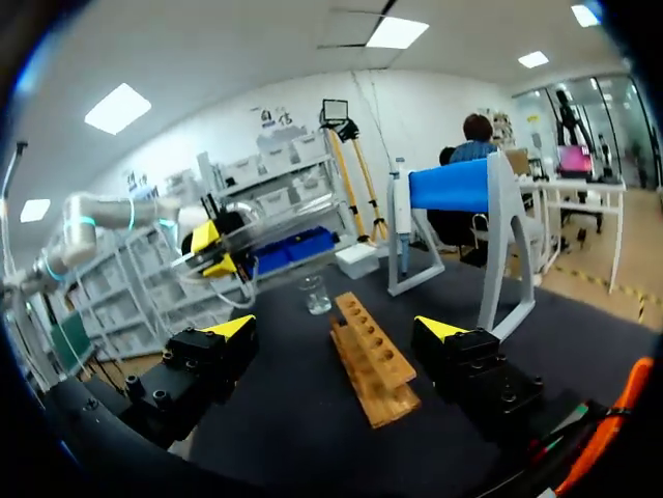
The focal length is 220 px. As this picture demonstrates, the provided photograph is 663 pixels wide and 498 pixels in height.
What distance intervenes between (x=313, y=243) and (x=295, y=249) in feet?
0.546

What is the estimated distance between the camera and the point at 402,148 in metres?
2.654

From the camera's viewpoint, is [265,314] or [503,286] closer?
[503,286]

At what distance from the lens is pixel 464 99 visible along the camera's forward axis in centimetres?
281.8

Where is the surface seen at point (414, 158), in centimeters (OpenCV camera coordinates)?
(108.5, -116.0, 271.1)

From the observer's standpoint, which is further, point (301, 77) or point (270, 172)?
point (301, 77)

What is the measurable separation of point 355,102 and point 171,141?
2413 millimetres

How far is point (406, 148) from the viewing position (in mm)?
2667

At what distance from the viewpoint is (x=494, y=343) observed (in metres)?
0.064

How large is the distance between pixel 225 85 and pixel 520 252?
109.77 inches

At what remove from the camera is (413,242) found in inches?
110.64

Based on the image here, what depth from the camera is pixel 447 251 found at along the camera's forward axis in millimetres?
2351

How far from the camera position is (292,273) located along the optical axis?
89.99 inches

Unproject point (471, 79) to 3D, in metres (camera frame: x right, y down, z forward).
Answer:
(2.724, -3.270, 2.800)

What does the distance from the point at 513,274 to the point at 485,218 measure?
776mm

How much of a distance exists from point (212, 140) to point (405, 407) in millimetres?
2791

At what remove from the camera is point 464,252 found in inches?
74.76

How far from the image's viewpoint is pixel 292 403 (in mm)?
273

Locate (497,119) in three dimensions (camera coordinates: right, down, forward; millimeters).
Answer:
(3373, -2559, 3069)

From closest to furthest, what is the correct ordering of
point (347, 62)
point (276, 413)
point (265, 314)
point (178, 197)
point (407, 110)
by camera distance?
point (276, 413), point (265, 314), point (178, 197), point (347, 62), point (407, 110)

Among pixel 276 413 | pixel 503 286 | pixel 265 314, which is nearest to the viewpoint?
pixel 276 413

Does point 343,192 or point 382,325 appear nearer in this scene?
point 382,325

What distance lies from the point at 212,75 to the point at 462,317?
262.0 centimetres
